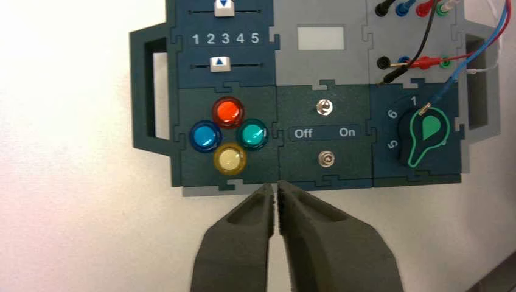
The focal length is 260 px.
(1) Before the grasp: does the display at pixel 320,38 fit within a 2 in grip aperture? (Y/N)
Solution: Y.
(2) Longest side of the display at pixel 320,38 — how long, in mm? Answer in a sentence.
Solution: The estimated length of the display at pixel 320,38 is 50 mm.
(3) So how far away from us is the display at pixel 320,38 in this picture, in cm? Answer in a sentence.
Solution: Measured from the camera, the display at pixel 320,38 is 27.8 cm away.
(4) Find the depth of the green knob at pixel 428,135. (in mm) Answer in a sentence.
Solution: The z-distance from the camera to the green knob at pixel 428,135 is 262 mm.
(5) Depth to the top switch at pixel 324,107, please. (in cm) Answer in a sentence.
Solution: The distance from the camera to the top switch at pixel 324,107 is 27.7 cm.
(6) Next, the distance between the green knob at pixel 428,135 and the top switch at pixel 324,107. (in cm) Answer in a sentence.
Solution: The Euclidean distance from the green knob at pixel 428,135 to the top switch at pixel 324,107 measures 10.6 cm.
